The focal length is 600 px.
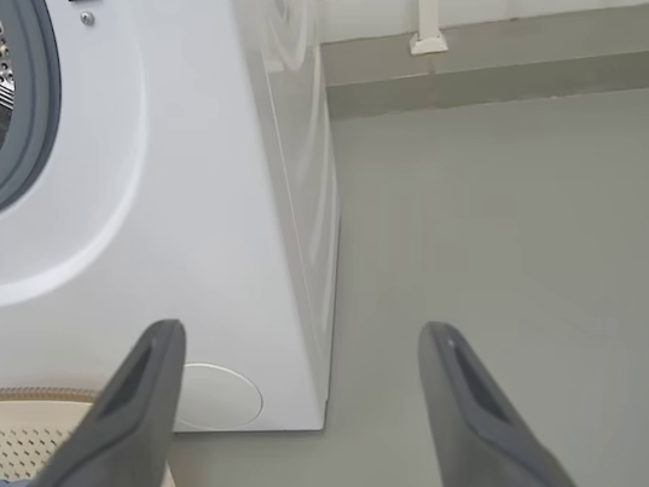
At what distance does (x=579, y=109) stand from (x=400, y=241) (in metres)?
0.43

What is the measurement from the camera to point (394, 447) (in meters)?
0.56

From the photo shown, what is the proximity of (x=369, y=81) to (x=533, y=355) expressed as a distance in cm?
60.5

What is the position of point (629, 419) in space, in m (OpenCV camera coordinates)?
(0.273, 0.160, 0.558)

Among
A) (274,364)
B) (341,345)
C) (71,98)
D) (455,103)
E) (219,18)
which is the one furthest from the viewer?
(455,103)

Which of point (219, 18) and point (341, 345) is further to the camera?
point (341, 345)

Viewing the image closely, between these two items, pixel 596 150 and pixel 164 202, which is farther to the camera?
pixel 596 150

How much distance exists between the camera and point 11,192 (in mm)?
432

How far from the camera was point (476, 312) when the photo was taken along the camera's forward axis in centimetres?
68.5

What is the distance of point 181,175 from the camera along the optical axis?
0.40 m

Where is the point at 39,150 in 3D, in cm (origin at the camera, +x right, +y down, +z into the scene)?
(-20.1, -6.5, 40.8)

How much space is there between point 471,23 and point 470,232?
0.60m

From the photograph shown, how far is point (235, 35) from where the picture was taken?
339 mm

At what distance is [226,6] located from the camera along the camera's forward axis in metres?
0.33

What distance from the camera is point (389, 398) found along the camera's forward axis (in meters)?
0.61

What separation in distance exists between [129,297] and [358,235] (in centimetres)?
40.9

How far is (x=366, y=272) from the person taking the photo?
29.91 inches

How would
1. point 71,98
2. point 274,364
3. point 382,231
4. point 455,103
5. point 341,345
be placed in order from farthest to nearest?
point 455,103 > point 382,231 > point 341,345 > point 274,364 > point 71,98

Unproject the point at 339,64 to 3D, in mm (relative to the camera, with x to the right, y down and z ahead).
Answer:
(24, -332, 1125)

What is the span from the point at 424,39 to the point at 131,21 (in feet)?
2.81

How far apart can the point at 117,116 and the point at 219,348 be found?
21.2 centimetres

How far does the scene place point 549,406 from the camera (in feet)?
1.90

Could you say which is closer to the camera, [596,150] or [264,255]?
[264,255]
